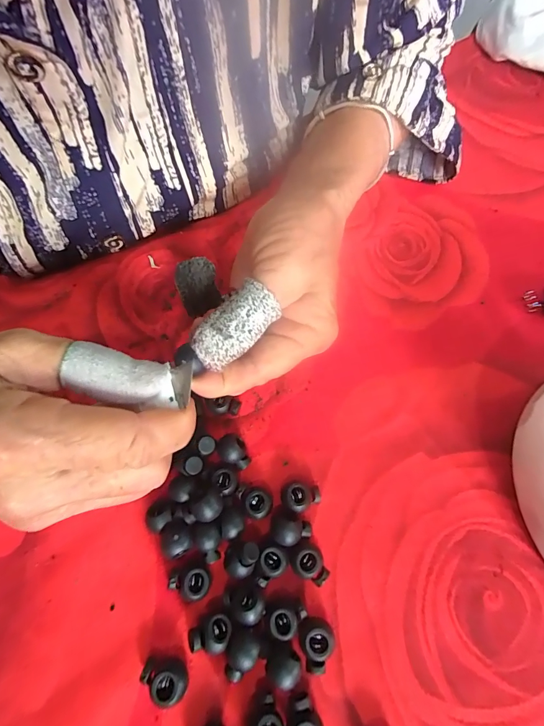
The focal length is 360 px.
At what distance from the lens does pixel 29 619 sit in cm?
16.3

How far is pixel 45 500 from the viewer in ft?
0.41

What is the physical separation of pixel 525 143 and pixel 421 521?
305mm

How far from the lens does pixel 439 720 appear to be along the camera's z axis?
0.502 feet

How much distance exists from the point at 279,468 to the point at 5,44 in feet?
0.69

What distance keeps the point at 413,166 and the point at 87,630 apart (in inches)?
13.62

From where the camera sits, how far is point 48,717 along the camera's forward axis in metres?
0.15

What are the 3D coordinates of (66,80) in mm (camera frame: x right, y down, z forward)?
(-85, -116, 148)

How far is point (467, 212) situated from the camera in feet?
0.85

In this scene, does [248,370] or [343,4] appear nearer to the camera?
[248,370]

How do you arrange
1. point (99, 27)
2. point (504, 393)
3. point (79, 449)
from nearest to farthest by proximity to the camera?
point (79, 449)
point (99, 27)
point (504, 393)

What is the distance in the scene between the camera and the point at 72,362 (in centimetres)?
13.6

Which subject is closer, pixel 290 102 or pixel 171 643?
pixel 171 643

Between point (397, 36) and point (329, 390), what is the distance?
21.6cm

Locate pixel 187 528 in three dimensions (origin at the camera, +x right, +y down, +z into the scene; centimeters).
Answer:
(-4.0, 7.8, 17.0)

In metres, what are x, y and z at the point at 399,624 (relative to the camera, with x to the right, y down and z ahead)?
(0.059, 0.121, 0.167)

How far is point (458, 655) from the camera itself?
162 millimetres

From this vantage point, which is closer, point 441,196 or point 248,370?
point 248,370

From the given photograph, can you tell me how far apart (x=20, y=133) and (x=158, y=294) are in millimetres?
98

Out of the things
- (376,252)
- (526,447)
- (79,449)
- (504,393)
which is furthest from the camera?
(376,252)

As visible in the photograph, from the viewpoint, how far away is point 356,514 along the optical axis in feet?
0.61

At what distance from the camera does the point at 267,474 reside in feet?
0.64

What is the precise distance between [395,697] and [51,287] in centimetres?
27.1
